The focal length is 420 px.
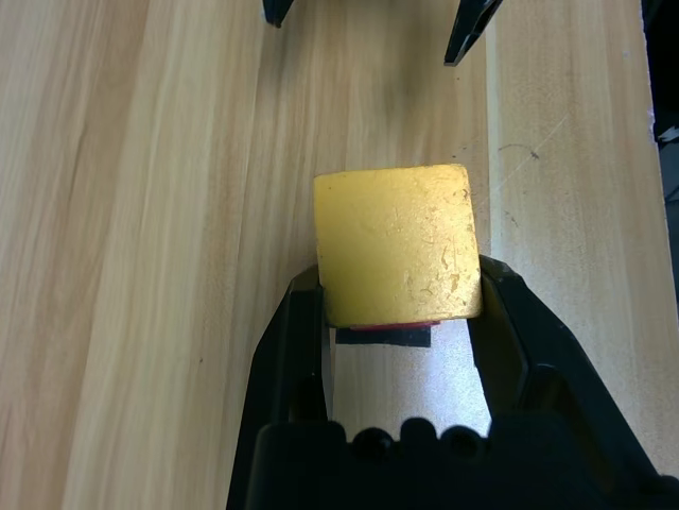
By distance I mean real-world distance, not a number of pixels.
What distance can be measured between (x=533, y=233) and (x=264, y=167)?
15.2 cm

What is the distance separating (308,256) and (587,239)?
0.146 metres

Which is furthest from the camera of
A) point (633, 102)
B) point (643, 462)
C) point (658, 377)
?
point (633, 102)

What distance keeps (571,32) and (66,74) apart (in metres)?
0.310

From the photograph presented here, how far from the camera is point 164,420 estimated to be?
0.214 meters

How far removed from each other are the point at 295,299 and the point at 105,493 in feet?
0.603

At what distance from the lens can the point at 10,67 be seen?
264mm

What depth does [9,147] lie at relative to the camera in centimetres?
25.3

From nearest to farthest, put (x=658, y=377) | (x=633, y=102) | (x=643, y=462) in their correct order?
(x=643, y=462), (x=658, y=377), (x=633, y=102)

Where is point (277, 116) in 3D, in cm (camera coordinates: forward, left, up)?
(24.8, 3.7, 8.4)

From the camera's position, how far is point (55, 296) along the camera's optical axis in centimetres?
23.3

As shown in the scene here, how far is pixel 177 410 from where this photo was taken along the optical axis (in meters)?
0.215

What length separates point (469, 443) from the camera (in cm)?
6.2

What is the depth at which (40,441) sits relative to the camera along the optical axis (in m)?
0.216

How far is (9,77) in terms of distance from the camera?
26.3 cm

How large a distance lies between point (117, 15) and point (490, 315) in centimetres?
29.8

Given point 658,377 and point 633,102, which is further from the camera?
point 633,102

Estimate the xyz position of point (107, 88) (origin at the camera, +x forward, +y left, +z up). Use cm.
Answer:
(25.8, 14.5, 10.5)

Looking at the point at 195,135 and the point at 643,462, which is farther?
the point at 195,135

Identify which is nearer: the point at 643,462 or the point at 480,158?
the point at 643,462

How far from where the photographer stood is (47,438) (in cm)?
21.6

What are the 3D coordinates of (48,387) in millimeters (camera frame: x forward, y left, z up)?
(223, 157, -69)

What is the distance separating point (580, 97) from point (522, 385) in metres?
0.218
